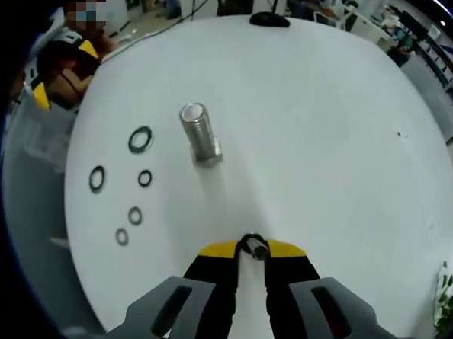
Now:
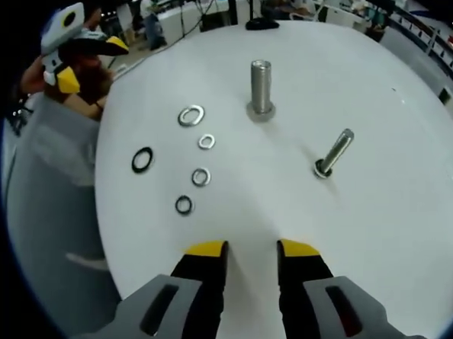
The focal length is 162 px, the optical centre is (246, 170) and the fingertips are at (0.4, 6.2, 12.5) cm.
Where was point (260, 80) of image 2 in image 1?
[196, 133]
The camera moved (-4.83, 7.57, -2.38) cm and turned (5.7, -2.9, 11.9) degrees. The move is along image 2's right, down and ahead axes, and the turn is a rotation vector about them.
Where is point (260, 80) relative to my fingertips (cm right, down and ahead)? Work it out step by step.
Match in image 1: (196, 133)
Lens distortion: too large to triangulate
Depth ≈ 13.2 cm
Right of the camera ≈ 1.3 cm
Down from the camera ≈ -8.3 cm
From the fingertips = (right, down, depth) - fingertips = (1.3, -8.3, 13.2) - (0.4, 6.2, 12.5) = (0.9, -14.5, 0.7) cm
Between the fingers? no
